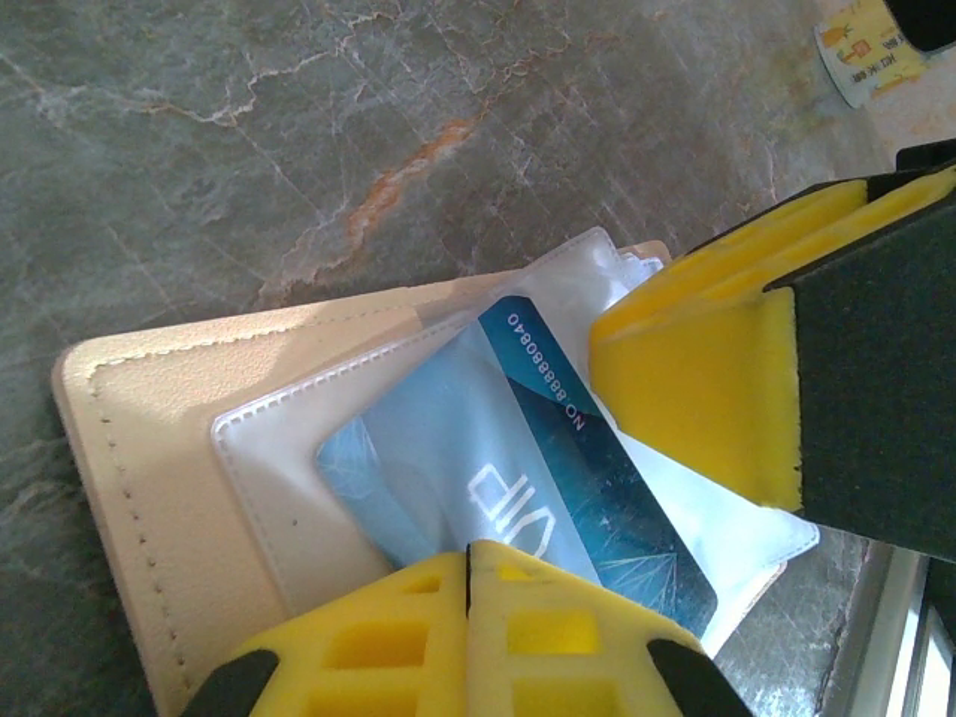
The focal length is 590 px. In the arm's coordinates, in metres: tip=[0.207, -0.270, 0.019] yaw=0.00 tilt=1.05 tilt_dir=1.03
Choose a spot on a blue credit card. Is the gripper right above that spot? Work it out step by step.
Blue credit card: at (489, 444)
Where the gripper would land: (429, 579)
Offset right in the image ≈ 0.004 m
Offset up in the image ≈ 0.022 m
Image right, in the arm's axes = (cos(yaw), sin(yaw)) = (cos(0.00), sin(0.00)) = (1.000, 0.000)
Image up, in the arm's axes = (-sin(yaw), cos(yaw)) = (0.000, 1.000)
Move = offset right × image right + offset up × image up = 0.004 × (1.000, 0.000) + 0.022 × (0.000, 1.000) = (0.004, 0.022) m
New position = tip + move = (0.207, -0.270) + (0.004, 0.022) = (0.211, -0.248) m
Distance to move = √(0.004² + 0.022²) = 0.022 m
Lined up (within 0.02 m)? 0.022 ≥ 0.02, so no
